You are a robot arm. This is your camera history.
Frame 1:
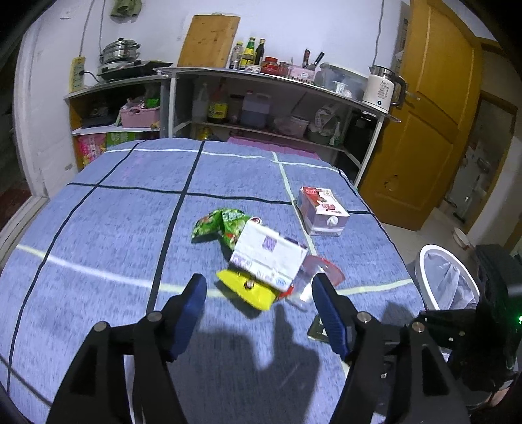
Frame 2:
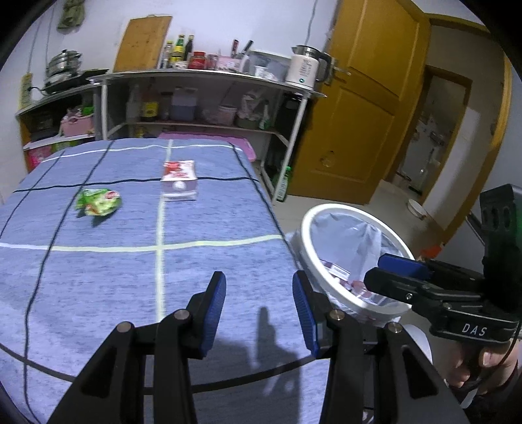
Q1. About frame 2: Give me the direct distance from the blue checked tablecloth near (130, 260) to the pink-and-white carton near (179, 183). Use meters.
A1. approx. 0.125 m

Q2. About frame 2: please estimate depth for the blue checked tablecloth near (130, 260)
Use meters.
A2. approx. 0.186 m

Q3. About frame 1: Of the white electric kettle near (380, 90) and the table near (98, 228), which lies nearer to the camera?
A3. the table

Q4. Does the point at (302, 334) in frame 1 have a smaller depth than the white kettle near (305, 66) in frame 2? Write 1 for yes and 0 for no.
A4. 1

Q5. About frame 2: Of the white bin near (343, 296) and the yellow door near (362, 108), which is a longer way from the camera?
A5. the yellow door

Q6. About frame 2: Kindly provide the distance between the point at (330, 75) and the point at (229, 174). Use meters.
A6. approx. 0.997 m

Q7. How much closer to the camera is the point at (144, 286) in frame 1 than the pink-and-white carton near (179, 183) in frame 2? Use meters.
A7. 0.100 m

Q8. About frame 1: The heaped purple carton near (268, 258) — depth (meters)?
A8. approx. 0.143 m

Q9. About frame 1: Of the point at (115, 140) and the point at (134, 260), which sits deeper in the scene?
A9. the point at (115, 140)

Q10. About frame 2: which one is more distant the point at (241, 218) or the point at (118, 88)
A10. the point at (118, 88)

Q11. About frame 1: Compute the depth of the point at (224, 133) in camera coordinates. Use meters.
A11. approx. 1.146 m

